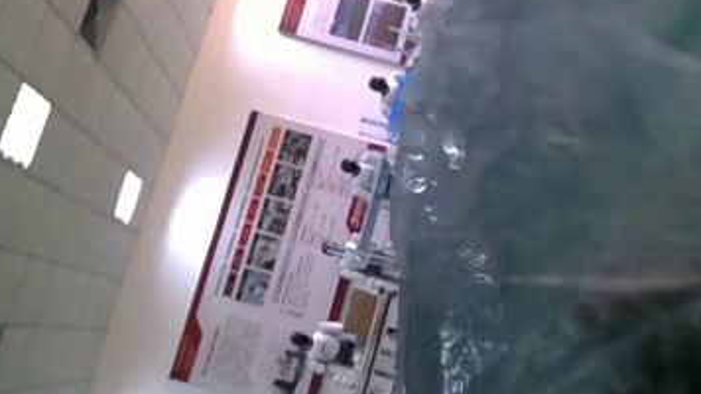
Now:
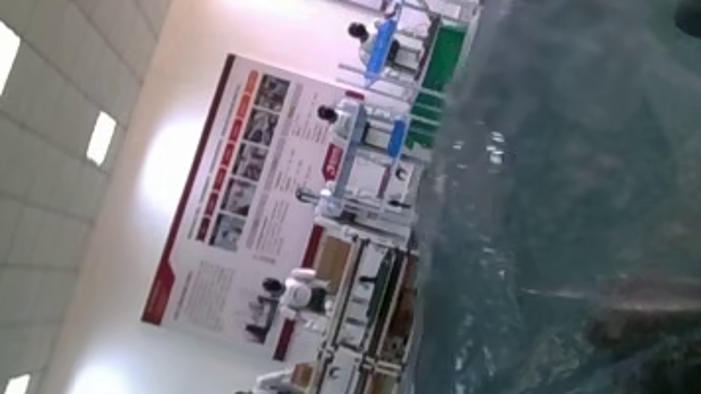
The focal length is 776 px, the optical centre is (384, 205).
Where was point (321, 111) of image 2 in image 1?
[345, 164]
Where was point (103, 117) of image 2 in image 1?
[130, 176]
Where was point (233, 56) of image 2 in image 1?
[256, 112]
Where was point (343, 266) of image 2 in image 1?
[371, 319]
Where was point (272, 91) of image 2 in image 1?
[295, 146]
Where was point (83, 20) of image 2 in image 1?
[111, 84]
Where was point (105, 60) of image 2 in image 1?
[132, 121]
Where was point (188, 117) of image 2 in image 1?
[213, 173]
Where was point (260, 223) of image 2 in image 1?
[286, 277]
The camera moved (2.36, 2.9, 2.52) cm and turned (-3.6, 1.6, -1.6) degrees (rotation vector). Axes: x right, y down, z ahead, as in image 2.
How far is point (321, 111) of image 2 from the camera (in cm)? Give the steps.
Match in image 1: (345, 164)
Lens distortion: small
Without the rotation = (345, 164) rotated by (3.6, -1.6, 1.6) degrees = (325, 113)
Shift in x = 325 - 321 = 4 px, too small to triangulate
Depth by eye ≈ 786.8 cm
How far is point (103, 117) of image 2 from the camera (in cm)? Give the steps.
Match in image 1: (130, 176)
Lens distortion: small
Without the rotation = (130, 176) rotated by (3.6, -1.6, 1.6) degrees = (106, 119)
Shift in x = 106 - 103 = 3 px, too small to triangulate
Depth by eye ≈ 744.5 cm
